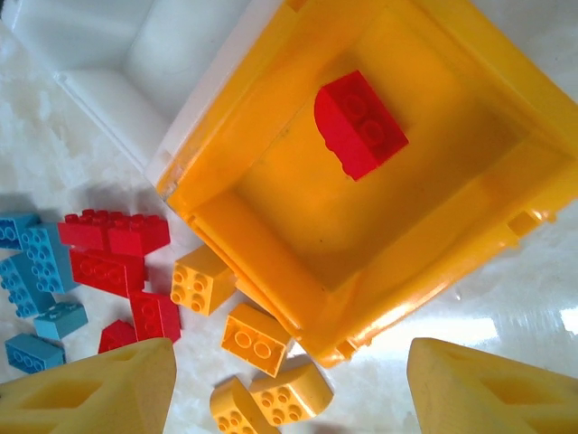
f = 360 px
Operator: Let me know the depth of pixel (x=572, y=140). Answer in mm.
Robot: 109 mm, roughly.
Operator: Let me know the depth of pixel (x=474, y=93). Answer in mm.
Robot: 179 mm, roughly.
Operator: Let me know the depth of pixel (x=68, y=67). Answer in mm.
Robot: 221 mm, roughly.
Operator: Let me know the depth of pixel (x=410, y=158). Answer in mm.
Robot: 200 mm, roughly.
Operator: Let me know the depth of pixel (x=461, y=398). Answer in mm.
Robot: 67 mm, roughly.
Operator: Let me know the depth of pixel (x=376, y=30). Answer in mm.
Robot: 187 mm, roughly.
